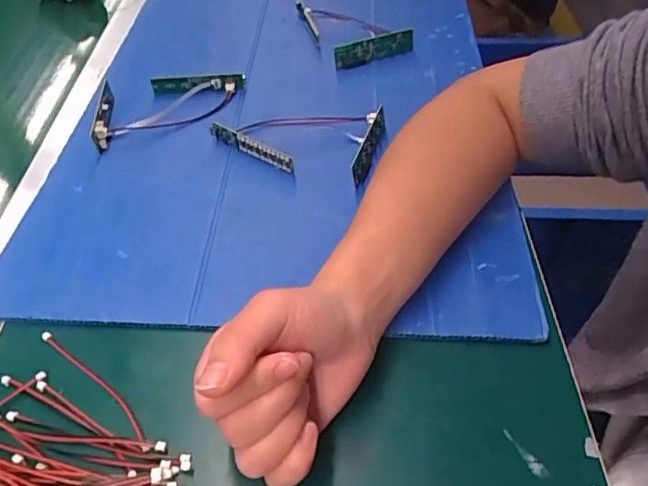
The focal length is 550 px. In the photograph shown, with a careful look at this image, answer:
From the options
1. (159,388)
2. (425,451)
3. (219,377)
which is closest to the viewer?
(219,377)

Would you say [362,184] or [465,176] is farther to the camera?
[362,184]

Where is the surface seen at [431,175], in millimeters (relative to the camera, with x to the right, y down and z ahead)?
(67, -42, 341)

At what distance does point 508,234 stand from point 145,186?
0.910 ft

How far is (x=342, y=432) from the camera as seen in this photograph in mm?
297

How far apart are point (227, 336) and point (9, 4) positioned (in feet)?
3.482

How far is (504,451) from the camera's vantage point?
29.1cm

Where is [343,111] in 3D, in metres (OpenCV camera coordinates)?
(0.018, -0.121, 0.507)

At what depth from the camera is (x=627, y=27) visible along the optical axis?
30.9 centimetres

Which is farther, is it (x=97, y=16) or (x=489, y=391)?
(x=97, y=16)

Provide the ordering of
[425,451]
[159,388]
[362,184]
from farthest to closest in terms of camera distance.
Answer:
[362,184] > [159,388] > [425,451]

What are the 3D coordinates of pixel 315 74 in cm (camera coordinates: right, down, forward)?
(-0.8, -16.4, 54.0)

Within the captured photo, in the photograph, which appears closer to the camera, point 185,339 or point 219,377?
point 219,377

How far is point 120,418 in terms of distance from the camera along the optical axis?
308mm

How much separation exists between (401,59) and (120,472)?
17.04 inches

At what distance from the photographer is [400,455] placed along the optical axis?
29.0 centimetres

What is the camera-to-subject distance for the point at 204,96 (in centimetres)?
49.3

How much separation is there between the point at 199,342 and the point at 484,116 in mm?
237

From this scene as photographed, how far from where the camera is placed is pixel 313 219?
15.76 inches

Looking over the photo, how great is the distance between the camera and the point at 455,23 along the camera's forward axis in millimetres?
586

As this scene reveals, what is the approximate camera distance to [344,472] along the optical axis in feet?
0.934

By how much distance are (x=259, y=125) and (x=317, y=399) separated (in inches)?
10.15

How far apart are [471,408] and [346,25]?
40.7cm
